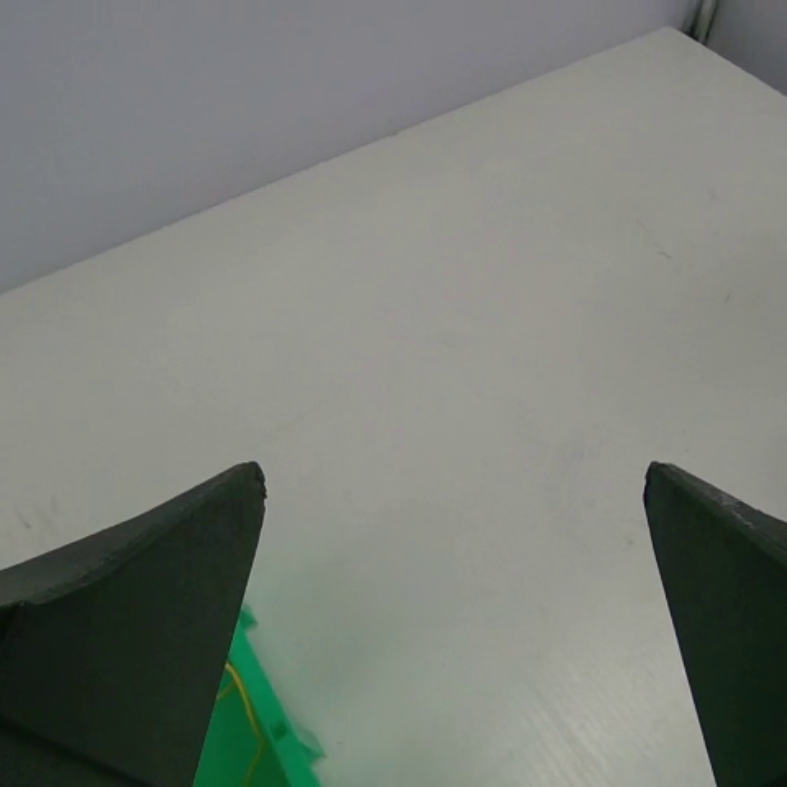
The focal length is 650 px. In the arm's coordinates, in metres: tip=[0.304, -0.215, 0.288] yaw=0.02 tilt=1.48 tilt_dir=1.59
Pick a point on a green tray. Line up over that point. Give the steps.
Green tray: pixel (286, 750)
Spot straight below the gripper: (455, 695)
Offset right in the picture ≈ -0.077 m
Offset up in the picture ≈ -0.037 m
Picture right, in the arm's axes = (cos(yaw), sin(yaw)) = (cos(0.02), sin(0.02)) = (1.000, 0.020)
Picture up, in the arm's axes = (-sin(yaw), cos(yaw)) = (-0.020, 1.000)
Move = offset right · picture right + offset up · picture up = -0.077 · (1.000, 0.020) + (-0.037) · (-0.020, 1.000) = (-0.076, -0.039) m
Target = tip + move = (0.304, -0.215) + (-0.076, -0.039) = (0.228, -0.254) m
Distance to move = √((-0.076)² + (-0.039)²) = 0.085 m
Lined up already (within 0.02 m)? 0.085 ≥ 0.02, so no
